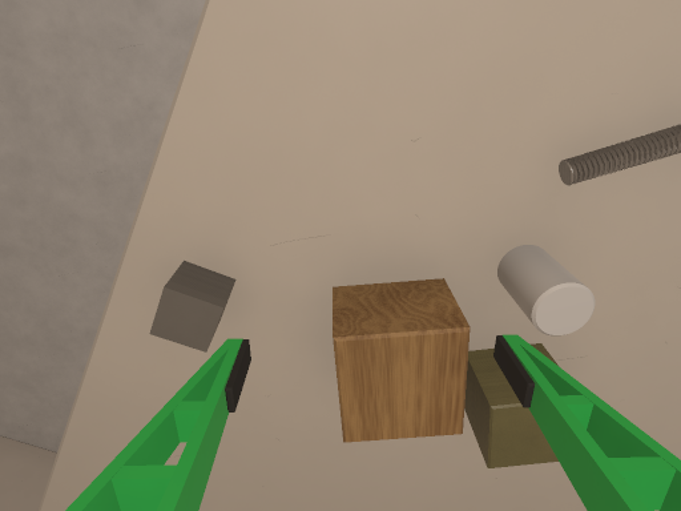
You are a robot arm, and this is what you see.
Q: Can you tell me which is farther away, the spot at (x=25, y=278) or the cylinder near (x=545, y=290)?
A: The spot at (x=25, y=278).
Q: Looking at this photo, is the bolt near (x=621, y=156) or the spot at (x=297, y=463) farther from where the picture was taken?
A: The spot at (x=297, y=463).
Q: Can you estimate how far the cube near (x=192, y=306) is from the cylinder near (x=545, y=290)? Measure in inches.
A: 6.0 inches.
